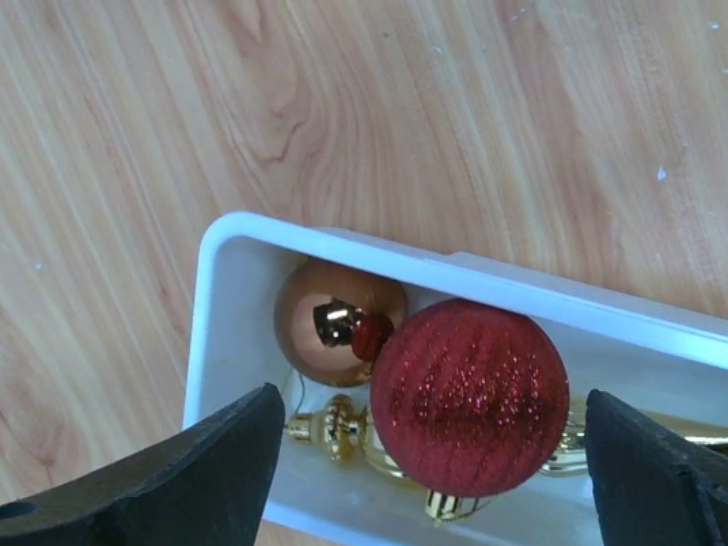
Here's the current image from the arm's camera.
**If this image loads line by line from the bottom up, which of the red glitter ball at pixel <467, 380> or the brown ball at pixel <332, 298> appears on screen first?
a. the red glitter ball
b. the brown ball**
a

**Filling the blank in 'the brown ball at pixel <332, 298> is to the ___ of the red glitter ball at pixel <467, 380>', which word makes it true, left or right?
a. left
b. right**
a

